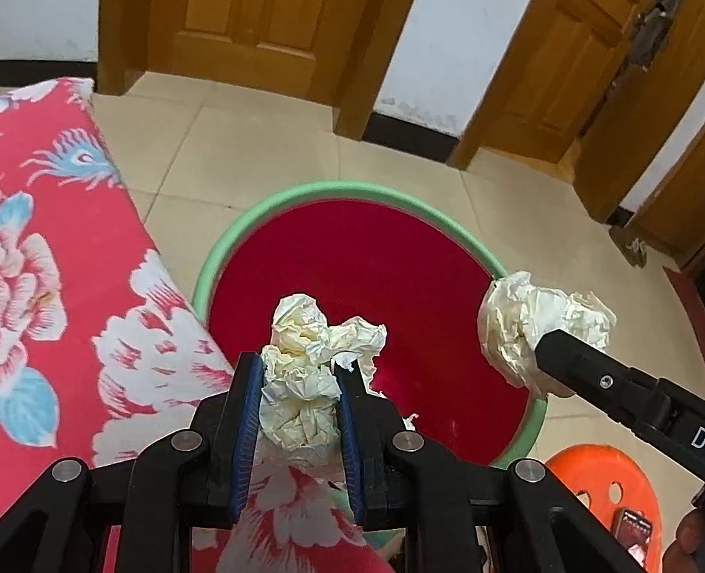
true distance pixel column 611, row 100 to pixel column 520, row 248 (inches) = 48.2
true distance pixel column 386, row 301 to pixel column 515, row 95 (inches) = 60.9
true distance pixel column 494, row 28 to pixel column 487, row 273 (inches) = 44.7
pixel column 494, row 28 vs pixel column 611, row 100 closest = pixel column 494, row 28
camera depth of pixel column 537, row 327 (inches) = 6.2
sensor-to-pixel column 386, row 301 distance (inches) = 15.7
